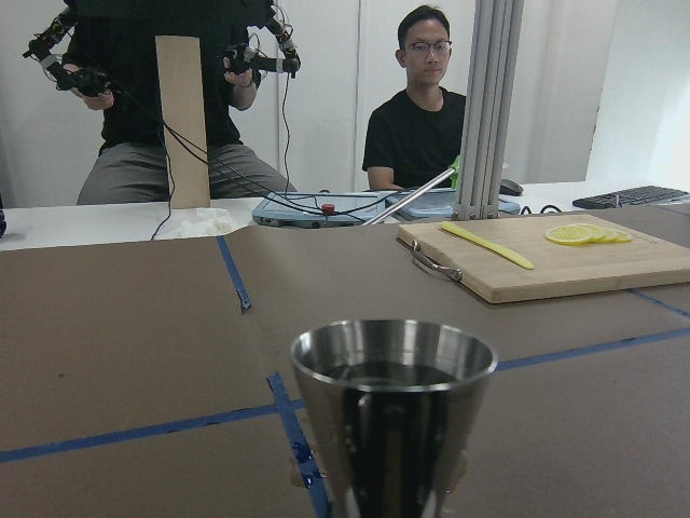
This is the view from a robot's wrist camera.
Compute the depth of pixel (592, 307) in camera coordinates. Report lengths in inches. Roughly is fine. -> around 20 in
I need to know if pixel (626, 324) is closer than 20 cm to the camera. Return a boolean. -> false
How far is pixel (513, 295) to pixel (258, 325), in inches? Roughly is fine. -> around 10 in
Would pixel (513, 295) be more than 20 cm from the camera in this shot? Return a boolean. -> true
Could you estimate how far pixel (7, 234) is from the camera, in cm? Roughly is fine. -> around 101 cm
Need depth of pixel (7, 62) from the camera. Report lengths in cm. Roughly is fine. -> around 205 cm
